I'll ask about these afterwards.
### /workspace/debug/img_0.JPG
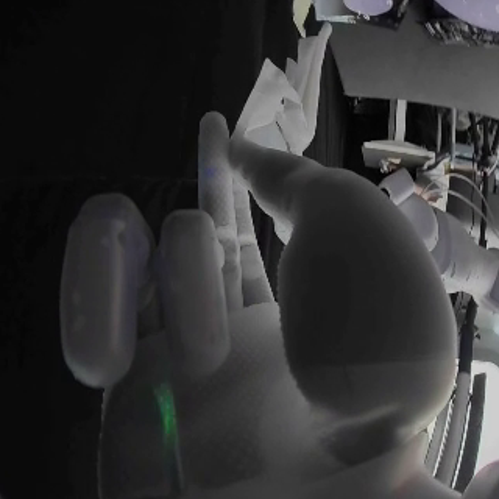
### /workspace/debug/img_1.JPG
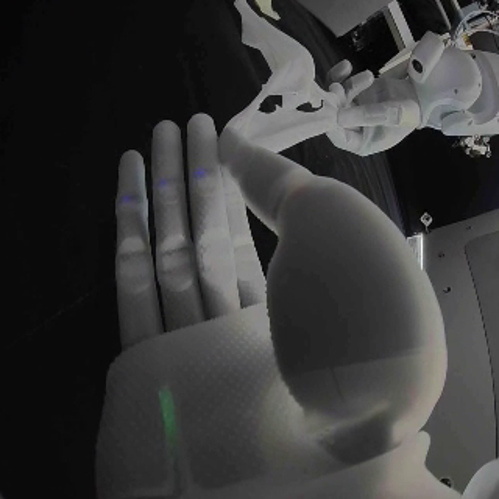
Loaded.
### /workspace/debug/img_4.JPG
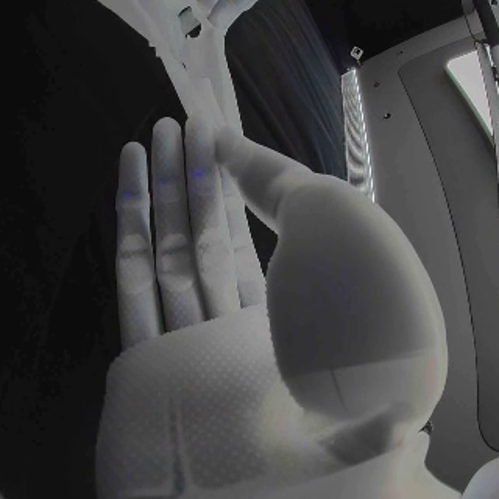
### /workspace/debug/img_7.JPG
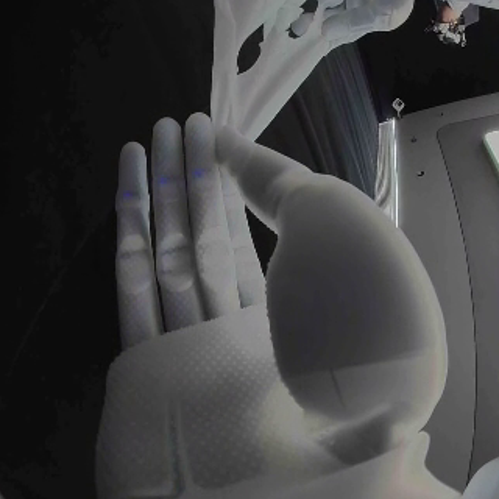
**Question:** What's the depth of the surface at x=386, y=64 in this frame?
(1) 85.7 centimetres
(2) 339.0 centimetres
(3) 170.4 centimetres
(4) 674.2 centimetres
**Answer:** 3

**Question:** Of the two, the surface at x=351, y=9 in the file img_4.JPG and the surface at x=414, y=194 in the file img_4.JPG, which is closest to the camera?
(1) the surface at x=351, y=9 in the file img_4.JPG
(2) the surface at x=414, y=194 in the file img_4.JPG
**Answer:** 2

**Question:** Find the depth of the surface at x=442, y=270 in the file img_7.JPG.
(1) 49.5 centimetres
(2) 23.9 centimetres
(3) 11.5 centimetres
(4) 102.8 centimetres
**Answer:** 4

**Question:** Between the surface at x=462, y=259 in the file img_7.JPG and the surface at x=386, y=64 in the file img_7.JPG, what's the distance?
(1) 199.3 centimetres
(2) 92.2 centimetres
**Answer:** 1

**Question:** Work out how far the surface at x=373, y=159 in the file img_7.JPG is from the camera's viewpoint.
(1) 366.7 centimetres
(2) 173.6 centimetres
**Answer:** 2

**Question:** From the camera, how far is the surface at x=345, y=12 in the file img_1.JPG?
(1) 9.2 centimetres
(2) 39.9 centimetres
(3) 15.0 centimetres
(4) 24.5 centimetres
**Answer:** 2

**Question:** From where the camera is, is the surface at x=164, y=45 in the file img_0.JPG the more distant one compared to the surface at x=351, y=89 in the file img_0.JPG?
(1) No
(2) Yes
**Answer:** 1

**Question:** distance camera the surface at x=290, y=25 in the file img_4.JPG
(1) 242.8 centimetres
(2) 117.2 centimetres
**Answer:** 2

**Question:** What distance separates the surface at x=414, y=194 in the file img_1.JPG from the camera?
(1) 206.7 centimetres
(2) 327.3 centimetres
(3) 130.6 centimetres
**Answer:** 1

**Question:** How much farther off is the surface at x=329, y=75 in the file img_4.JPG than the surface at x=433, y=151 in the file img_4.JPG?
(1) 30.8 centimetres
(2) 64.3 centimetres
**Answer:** 2

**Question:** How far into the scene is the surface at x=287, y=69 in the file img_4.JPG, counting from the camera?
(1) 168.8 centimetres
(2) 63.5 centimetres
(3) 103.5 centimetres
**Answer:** 3

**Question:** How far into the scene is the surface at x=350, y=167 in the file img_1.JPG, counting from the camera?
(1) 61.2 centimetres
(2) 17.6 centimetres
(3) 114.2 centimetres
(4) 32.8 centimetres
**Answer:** 3

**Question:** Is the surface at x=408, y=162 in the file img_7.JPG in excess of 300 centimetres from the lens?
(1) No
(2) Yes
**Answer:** 1

